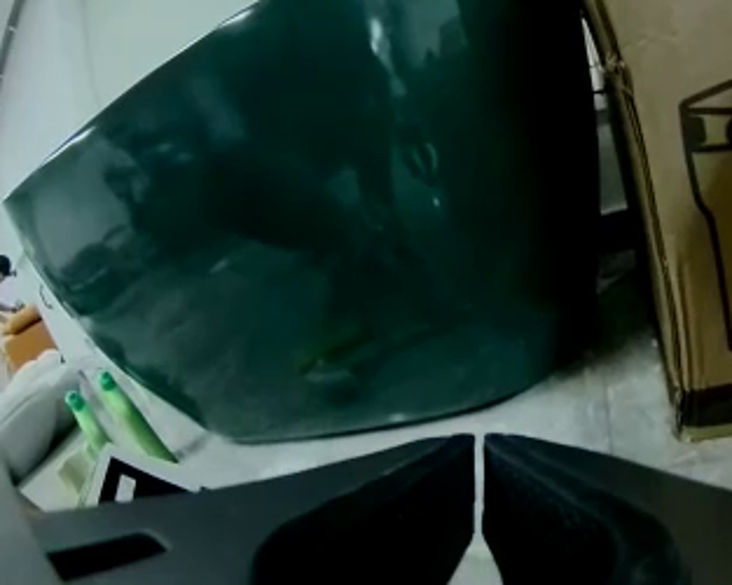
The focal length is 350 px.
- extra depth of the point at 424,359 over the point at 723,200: 272 millimetres
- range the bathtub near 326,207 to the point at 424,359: 207 millimetres
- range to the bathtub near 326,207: 334 millimetres
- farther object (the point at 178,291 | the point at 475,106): the point at 178,291
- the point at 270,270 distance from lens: 387 millimetres
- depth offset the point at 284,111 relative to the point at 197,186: -60 millimetres
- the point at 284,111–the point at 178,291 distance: 263 millimetres
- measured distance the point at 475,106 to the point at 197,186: 278 millimetres
